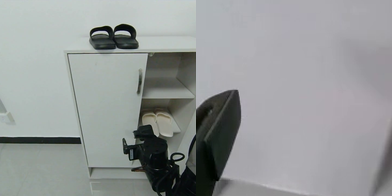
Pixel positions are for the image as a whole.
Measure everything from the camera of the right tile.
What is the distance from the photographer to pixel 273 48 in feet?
0.85

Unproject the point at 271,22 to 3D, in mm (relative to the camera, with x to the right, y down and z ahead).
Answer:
(-14, -50, 240)

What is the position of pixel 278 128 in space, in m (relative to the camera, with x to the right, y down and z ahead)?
(-0.014, 0.030, 0.347)

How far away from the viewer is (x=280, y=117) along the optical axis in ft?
1.08

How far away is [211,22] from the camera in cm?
25.6

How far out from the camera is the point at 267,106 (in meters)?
0.32

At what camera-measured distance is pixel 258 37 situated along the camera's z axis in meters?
0.26

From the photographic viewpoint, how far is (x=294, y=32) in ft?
0.79

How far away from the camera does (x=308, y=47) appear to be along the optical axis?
249 mm

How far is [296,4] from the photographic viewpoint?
22.3cm

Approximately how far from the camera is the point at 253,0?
230 millimetres
